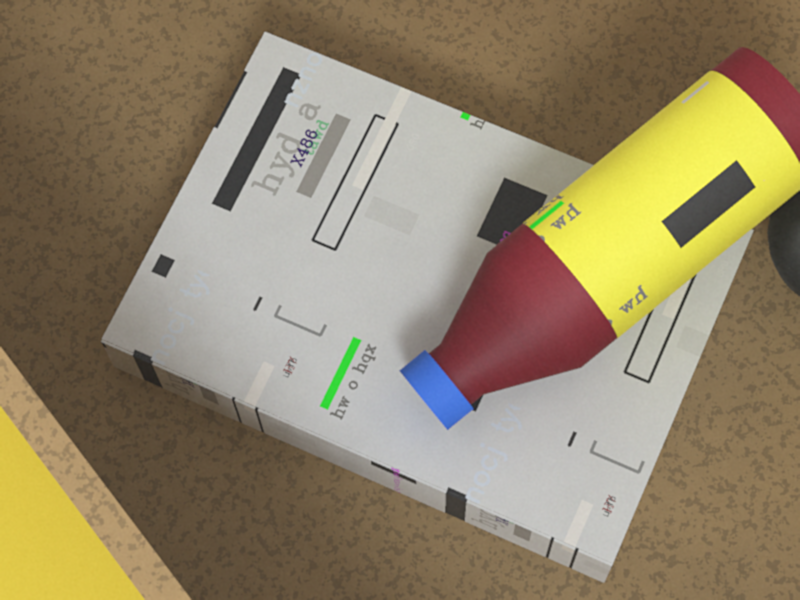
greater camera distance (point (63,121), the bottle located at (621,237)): Point (63,121).
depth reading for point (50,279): 81.5 cm.
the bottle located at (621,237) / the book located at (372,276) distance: 11.5 cm.
